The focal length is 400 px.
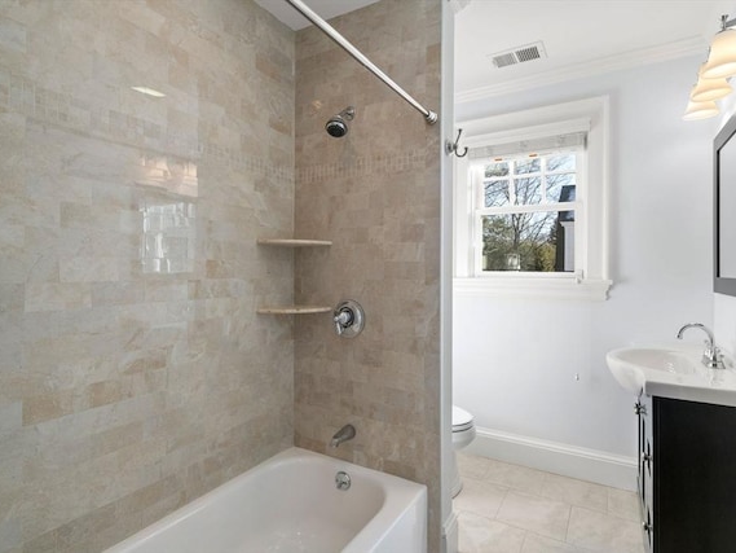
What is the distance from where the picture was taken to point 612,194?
2.33 metres

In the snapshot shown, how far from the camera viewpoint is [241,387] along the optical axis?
1761 mm

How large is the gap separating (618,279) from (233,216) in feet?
7.12

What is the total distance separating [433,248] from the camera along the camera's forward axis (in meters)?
1.66

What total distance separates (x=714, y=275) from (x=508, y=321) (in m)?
1.12

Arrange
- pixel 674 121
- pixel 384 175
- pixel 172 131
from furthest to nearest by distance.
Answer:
pixel 674 121, pixel 384 175, pixel 172 131

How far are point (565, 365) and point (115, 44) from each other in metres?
2.71

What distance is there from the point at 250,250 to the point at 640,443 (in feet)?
6.84

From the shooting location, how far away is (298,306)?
2.01 meters

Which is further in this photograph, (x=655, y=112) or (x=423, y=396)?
(x=655, y=112)

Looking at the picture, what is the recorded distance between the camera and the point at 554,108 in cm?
250

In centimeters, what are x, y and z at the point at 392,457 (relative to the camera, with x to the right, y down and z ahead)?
(11, 80, 175)

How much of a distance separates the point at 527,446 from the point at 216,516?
1936 mm

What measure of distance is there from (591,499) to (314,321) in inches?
73.5

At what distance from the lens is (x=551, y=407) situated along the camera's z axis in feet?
8.30

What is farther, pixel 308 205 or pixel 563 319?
pixel 563 319

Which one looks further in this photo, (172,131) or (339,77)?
(339,77)

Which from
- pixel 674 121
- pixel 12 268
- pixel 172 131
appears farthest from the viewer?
pixel 674 121

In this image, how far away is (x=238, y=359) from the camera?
174 centimetres

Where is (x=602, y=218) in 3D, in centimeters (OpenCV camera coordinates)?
(143, -35, 237)

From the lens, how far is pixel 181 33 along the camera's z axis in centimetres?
152

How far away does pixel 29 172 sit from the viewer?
113 centimetres

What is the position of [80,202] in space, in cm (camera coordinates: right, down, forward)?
(-86, -22, 123)
